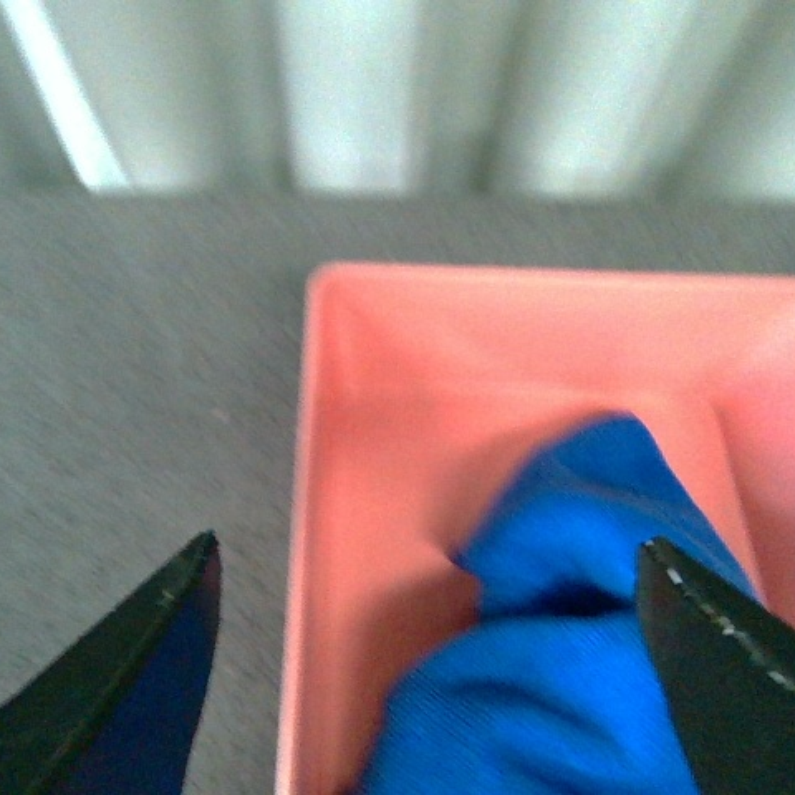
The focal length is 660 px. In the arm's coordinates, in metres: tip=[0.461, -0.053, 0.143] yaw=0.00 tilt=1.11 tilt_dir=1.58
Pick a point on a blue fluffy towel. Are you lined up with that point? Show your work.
Blue fluffy towel: pixel (540, 703)
Going straight down, the gripper lands at: (386, 733)
Offset right in the image ≈ 0.058 m
Offset up in the image ≈ 0.008 m
Image right, in the arm's axes = (cos(yaw), sin(yaw)) = (cos(0.00), sin(0.00)) = (1.000, 0.000)
Image up, in the arm's axes = (-sin(yaw), cos(yaw)) = (0.000, 1.000)
Move = offset right × image right + offset up × image up = 0.058 × (1.000, 0.000) + 0.008 × (0.000, 1.000) = (0.058, 0.008) m
Target = tip + move = (0.461, -0.053) + (0.058, 0.008) = (0.519, -0.045) m
Distance to move = √(0.058² + 0.008²) = 0.059 m
Lined up (within 0.02 m)? 0.059 ≥ 0.02, so no
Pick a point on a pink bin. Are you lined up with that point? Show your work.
Pink bin: pixel (441, 371)
Going straight down, the gripper lands at: (386, 733)
Offset right in the image ≈ 0.032 m
Offset up in the image ≈ 0.186 m
Image right, in the arm's axes = (cos(yaw), sin(yaw)) = (cos(0.00), sin(0.00)) = (1.000, 0.000)
Image up, in the arm's axes = (-sin(yaw), cos(yaw)) = (0.000, 1.000)
Move = offset right × image right + offset up × image up = 0.032 × (1.000, 0.000) + 0.186 × (0.000, 1.000) = (0.032, 0.186) m
Target = tip + move = (0.461, -0.053) + (0.032, 0.186) = (0.493, 0.133) m
Distance to move = √(0.032² + 0.186²) = 0.189 m
Lined up (within 0.02 m)? 0.189 ≥ 0.02, so no
